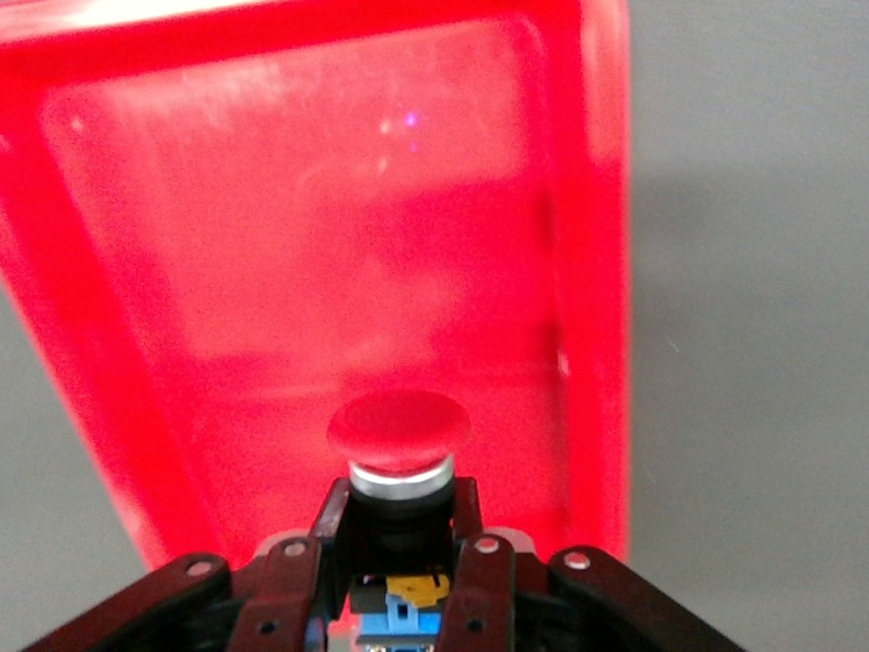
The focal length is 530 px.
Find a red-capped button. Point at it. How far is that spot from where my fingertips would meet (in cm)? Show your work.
Where the fingertips would meet: at (405, 530), depth ≈ 16.4 cm
Red-capped button: at (397, 423), depth ≈ 14.8 cm
Ahead = object depth - fingertip depth = 14.8 - 16.4 = -1.6 cm
Right of the fingertips ≈ -0.1 cm
Down from the fingertips ≈ -3.7 cm
Straight-line distance = √(ahead² + right² + down²) = √((-1.6)² + (-0.1)² + (-3.7)²) = 4.0 cm
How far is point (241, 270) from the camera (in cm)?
25.1
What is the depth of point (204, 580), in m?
0.106
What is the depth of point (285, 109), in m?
0.224
